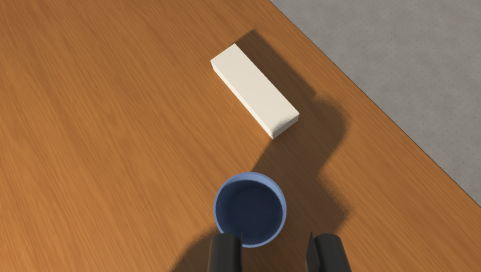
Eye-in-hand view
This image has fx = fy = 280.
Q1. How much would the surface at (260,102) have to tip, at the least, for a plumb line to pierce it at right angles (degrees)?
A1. 0°.

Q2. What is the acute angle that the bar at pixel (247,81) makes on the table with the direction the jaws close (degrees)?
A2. 53°.

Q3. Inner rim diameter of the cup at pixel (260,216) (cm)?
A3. 4.5 centimetres.

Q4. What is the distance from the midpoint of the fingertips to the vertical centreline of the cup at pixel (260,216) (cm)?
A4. 2.5 centimetres.

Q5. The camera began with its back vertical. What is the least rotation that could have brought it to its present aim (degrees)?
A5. 71°.

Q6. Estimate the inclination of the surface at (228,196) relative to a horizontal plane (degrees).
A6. 85°.

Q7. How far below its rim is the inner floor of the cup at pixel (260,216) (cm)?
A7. 4.5 centimetres.

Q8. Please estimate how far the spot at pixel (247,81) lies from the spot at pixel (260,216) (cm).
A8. 11.5 centimetres.

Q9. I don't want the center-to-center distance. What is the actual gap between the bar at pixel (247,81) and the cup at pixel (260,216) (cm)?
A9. 4.2 centimetres.

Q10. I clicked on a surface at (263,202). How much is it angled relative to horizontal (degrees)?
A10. 0°.

